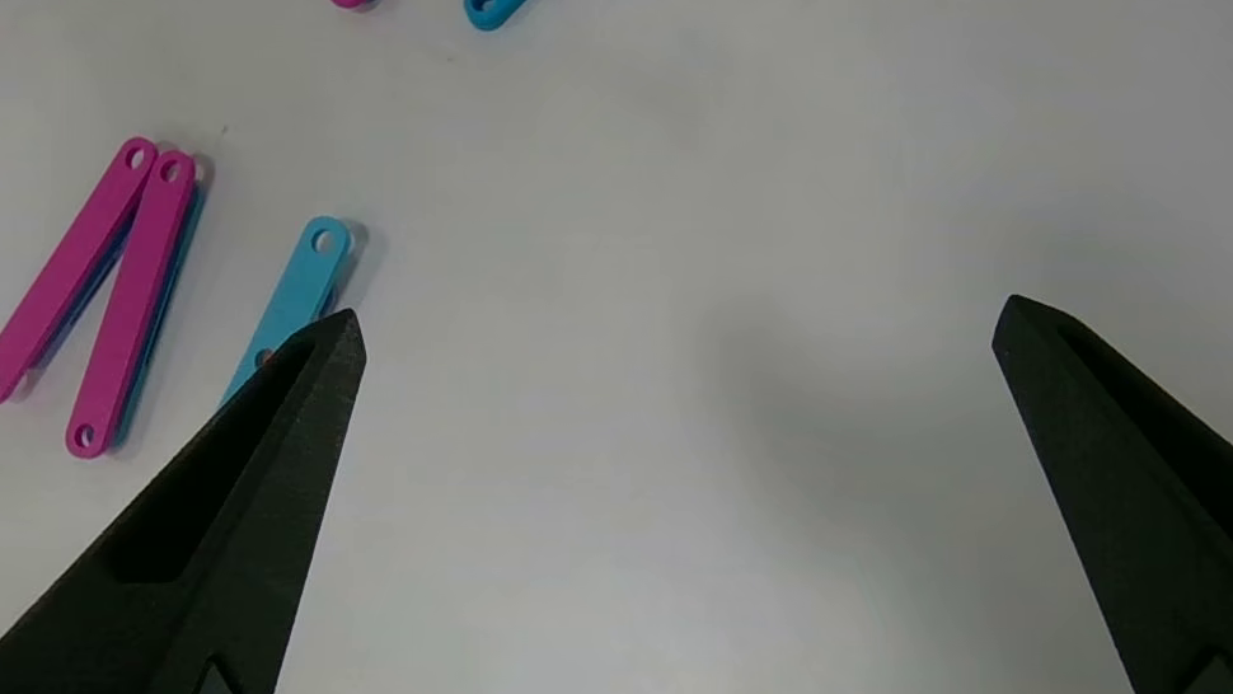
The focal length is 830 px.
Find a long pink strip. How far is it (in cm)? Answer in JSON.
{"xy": [167, 198], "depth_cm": 33.5}
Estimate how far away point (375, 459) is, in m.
0.304
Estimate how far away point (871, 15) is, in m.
0.291
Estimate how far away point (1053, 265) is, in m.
0.261
